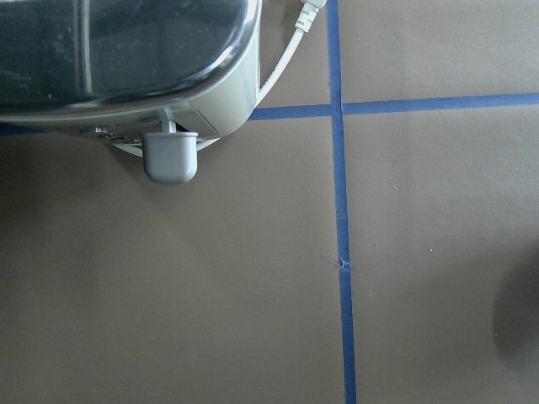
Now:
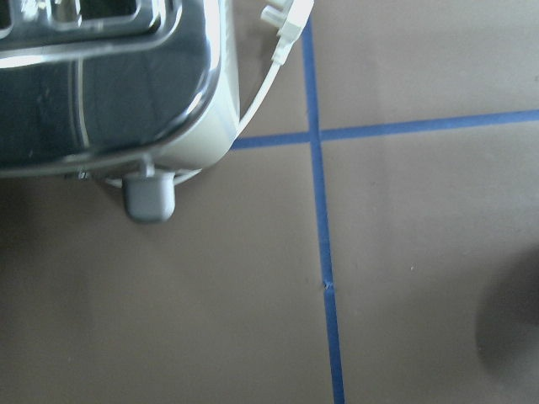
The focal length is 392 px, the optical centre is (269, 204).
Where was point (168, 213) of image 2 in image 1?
[189, 174]
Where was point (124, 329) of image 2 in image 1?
[132, 301]
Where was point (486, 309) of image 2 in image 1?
[504, 295]
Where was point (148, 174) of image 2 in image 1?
[170, 131]
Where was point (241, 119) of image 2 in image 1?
[261, 87]
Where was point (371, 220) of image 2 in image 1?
[391, 199]
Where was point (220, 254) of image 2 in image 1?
[234, 228]
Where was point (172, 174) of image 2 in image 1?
[195, 133]
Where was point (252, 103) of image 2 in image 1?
[273, 70]
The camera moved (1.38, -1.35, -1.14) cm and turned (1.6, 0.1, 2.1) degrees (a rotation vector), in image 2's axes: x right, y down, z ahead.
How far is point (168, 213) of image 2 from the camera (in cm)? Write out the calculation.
Match in image 1: (189, 174)
Lens distortion: small
With the camera's turn undone = (189, 174) rotated by (-1.6, -0.1, -2.1) degrees = (188, 188)
Shift in y = 188 - 213 = -25 px
Pixels from centre = 188 - 204 = -16 px
Depth = (focal length * move down - pixels from centre * move ahead) / shift = (392 * (-1.35) - (-16) * (-1.14)) / (-25) = (-529.2 - 18.24) / (-25) = -547.44 / (-25) = 21.9 cm
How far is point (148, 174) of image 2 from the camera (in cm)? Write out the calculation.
Match in image 1: (170, 131)
Lens distortion: small
With the camera's turn undone = (170, 131) rotated by (-1.6, -0.1, -2.1) degrees = (167, 146)
Shift in y = 146 - 174 = -28 px
Pixels from centre = 146 - 204 = -58 px
Depth = (focal length * move down - pixels from centre * move ahead) / shift = (392 * (-1.35) - (-58) * (-1.14)) / (-28) = (-529.2 - 66.12) / (-28) = -595.32 / (-28) = 21.3 cm
